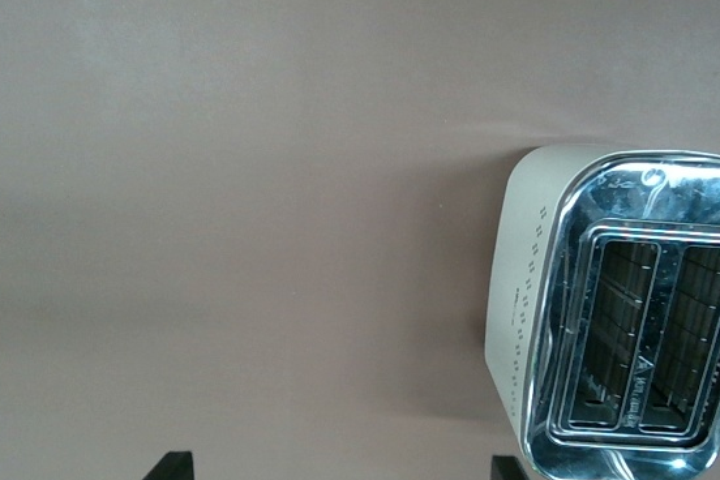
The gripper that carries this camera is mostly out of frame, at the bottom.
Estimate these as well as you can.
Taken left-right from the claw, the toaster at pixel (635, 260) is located 19cm to the right.
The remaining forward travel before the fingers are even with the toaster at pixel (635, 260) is 19cm.
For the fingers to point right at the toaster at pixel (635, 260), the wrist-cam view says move up.
